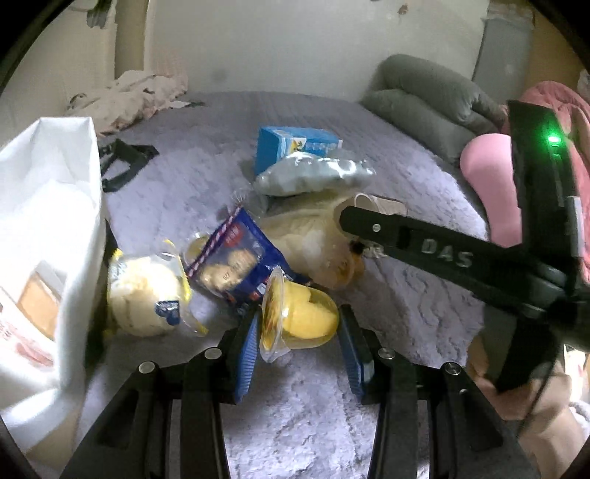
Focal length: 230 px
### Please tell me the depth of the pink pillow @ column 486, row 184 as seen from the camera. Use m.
0.418 metres

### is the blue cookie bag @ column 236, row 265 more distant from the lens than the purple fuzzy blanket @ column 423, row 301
No

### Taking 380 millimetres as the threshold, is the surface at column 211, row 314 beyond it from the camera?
No

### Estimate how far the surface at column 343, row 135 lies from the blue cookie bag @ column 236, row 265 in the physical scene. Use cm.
52.7 centimetres

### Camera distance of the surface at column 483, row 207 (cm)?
45.4 centimetres

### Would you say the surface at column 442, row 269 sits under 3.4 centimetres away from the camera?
No

